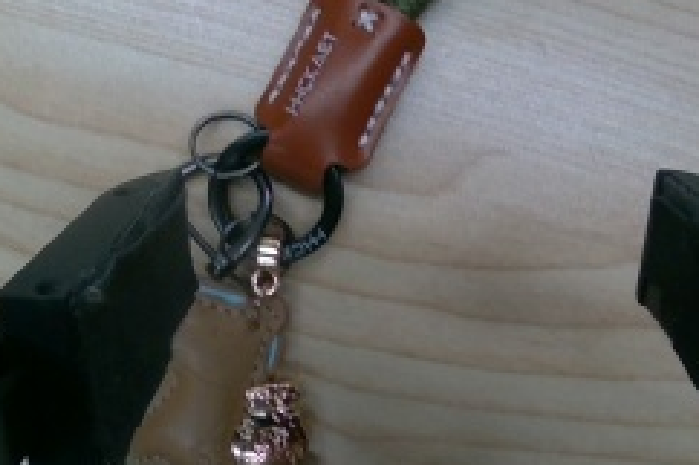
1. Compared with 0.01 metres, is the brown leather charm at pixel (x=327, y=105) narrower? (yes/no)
no
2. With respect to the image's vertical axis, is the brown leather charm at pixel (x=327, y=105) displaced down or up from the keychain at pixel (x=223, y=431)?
up
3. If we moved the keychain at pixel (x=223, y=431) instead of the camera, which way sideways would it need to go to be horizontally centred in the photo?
right
